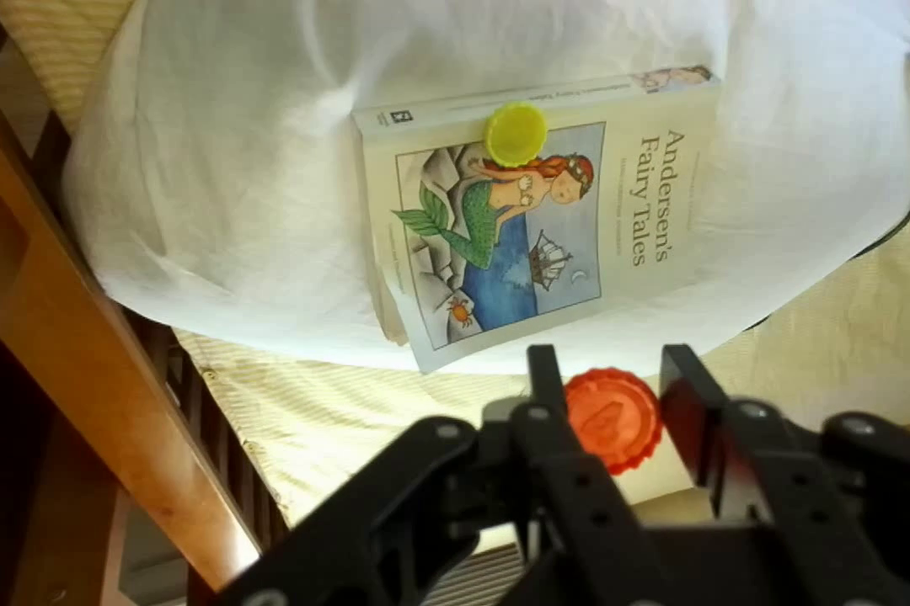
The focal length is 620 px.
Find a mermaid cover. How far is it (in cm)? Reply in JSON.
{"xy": [542, 222], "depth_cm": 33.7}
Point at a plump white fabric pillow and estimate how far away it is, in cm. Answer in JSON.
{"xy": [212, 210], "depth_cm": 30.8}
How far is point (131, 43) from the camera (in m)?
0.31
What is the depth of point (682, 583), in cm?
8.5
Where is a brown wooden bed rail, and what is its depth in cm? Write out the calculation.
Position in the image: (85, 362)
Endpoints: (20, 361), (114, 304)
Size in the image = √((114 − 20)² + (361 − 304)²) = 110 px
Real size ≈ 7.2 cm
Depth = focal length × real size ÷ size in the image = 620 × 7.2 ÷ 110 = 40.6 cm
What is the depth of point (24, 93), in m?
0.40
